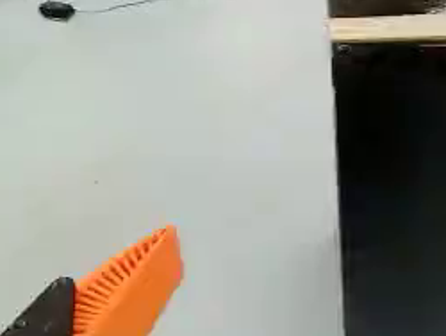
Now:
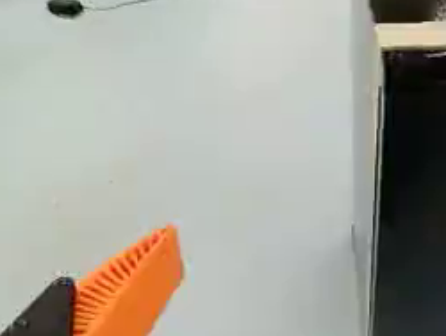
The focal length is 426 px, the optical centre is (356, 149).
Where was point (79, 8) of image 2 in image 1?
[71, 11]
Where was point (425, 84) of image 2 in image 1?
[376, 77]
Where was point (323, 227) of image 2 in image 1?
[307, 226]
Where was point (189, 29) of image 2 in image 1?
[180, 32]
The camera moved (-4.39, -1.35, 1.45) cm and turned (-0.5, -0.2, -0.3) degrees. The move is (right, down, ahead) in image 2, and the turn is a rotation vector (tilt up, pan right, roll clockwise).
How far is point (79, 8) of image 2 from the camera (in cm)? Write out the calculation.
In image 1: (71, 11)
Lens distortion: small
With the camera's turn undone = (71, 11) rotated by (0.5, 0.2, 0.3) degrees = (73, 6)
Disparity in x = 73 − 79 = -6 px, too small to triangulate
Estimated depth ≈ 224.1 cm
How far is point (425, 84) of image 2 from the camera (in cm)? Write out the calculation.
In image 1: (376, 77)
Lens distortion: small
With the camera's turn undone = (376, 77) rotated by (0.5, 0.2, 0.3) degrees = (378, 73)
Disparity in x = 378 − 425 = -47 px
Pixels from centre = 378 − 356 = 22 px
Depth = (focal length × move right − pixels from centre × move ahead) / disparity = (426 × (-4.39) − 22 × 1.45) / (-47) = (-1870.14 − 31.9) / (-47) = -1902.04 / (-47) = 40.5 cm
